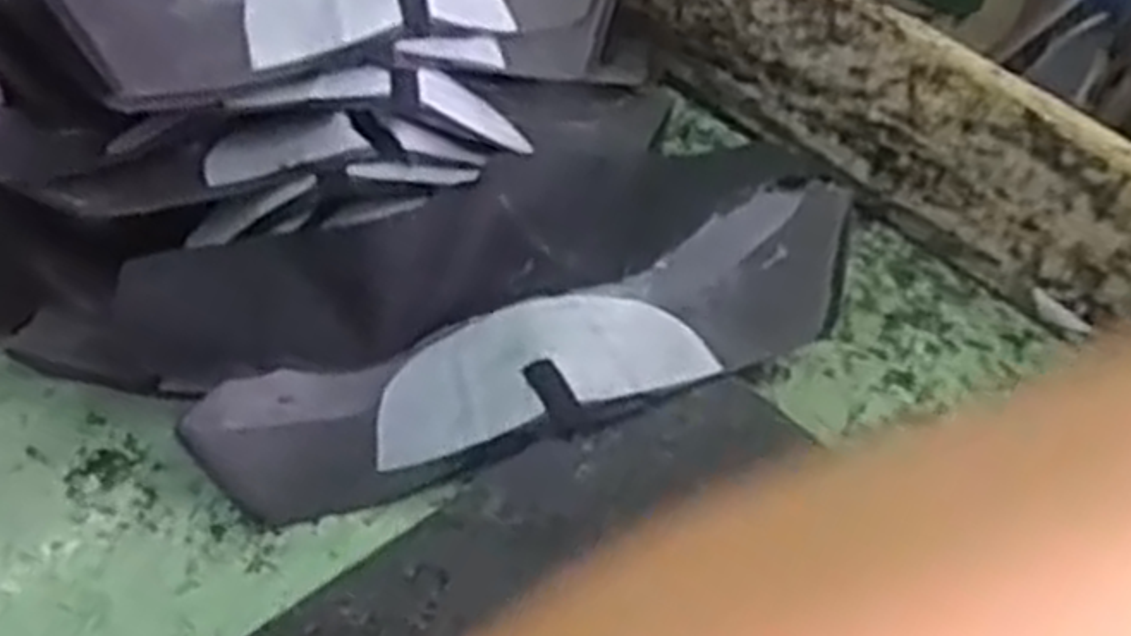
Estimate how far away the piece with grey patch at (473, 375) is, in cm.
59.3
